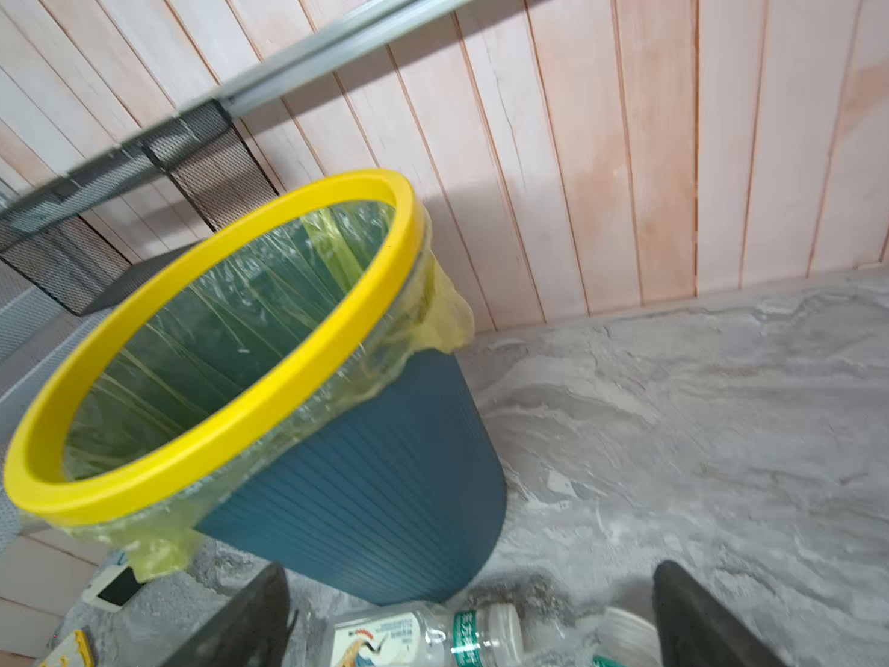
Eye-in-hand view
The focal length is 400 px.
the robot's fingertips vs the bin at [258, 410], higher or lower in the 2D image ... Lower.
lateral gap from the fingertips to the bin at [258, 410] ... 8 cm to the left.
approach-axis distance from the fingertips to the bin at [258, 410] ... 8 cm.
